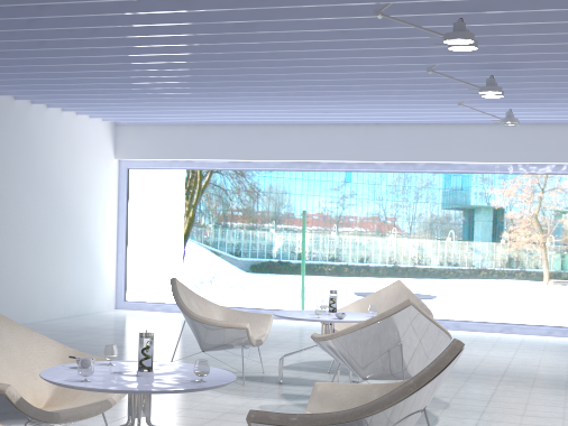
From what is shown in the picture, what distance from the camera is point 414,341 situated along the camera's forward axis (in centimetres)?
626

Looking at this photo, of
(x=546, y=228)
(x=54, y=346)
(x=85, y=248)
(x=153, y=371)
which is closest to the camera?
(x=153, y=371)

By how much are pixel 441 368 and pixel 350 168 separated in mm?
8658

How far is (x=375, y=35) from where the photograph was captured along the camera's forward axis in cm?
682

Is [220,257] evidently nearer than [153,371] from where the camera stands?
No

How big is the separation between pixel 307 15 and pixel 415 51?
1.47 m

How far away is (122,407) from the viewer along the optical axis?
6.19 m

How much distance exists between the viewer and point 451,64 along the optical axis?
26.5 ft

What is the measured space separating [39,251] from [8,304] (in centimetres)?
86

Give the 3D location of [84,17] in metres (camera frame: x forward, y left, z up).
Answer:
(6.65, 1.32, 1.29)

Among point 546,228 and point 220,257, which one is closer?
point 546,228

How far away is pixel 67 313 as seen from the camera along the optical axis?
1197cm

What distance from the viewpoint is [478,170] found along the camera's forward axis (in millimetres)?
11952

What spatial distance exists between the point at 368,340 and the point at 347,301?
783cm

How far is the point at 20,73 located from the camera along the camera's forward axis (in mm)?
9162

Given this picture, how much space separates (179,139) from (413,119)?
10.2 ft

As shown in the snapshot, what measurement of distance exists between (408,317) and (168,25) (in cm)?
257

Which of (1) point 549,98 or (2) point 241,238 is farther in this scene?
(2) point 241,238

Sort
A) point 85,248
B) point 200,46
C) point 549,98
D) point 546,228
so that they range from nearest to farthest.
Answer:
point 200,46, point 549,98, point 85,248, point 546,228

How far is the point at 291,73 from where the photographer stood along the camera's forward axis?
844cm

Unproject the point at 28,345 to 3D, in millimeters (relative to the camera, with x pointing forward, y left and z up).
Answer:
(4913, 1282, -666)

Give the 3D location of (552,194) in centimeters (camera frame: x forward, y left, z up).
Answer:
(1330, -352, 23)

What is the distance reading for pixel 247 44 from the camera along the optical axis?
293 inches
